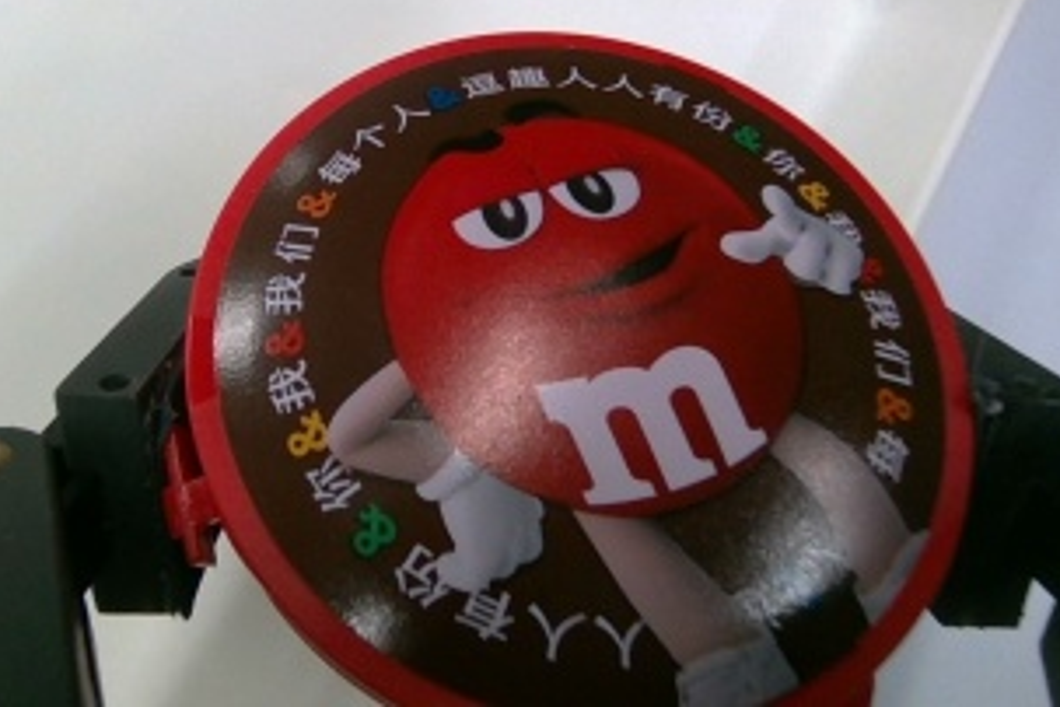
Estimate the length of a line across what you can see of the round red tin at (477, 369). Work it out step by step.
Real size: about 7.4 cm
Edges: (190, 369), (960, 369)
Size in the image = 960 - 190 = 770 px
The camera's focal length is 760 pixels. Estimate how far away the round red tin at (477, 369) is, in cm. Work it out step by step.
Distance = focal length * real size / size in the image = 760 * 7.4 / 770 = 7.3 cm
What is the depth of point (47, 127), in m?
0.154
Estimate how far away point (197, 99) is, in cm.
15.8
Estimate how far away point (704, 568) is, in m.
0.063
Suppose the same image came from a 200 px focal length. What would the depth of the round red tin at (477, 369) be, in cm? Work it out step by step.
Distance = focal length * real size / size in the image = 200 * 7.4 / 770 = 1.9 cm
